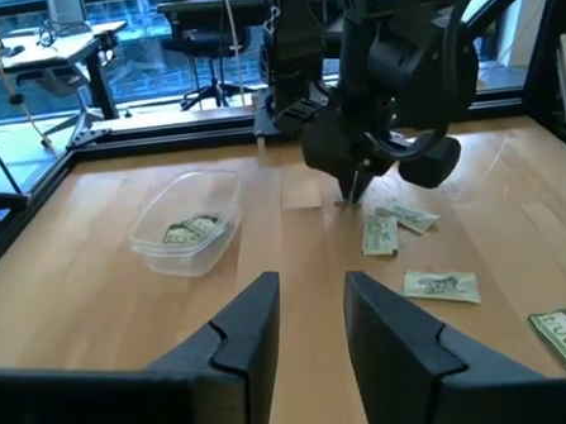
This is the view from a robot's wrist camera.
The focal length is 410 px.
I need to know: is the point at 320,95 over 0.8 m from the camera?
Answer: No.
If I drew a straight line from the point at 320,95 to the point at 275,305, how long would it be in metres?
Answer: 0.570
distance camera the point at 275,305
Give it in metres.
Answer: 0.088
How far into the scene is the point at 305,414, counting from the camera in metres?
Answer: 0.276
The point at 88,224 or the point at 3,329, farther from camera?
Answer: point at 88,224
